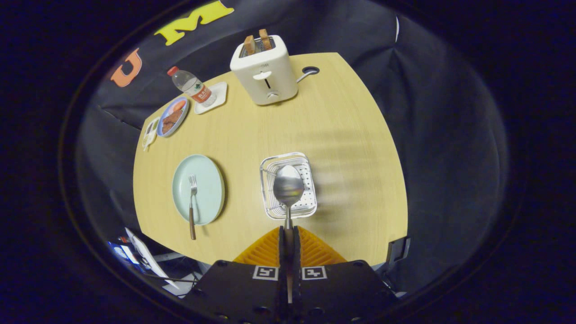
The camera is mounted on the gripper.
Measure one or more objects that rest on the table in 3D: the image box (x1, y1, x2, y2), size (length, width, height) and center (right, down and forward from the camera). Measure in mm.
light green plate: [172, 154, 225, 225], [215, 206, 22], [-258, 86, 333] mm

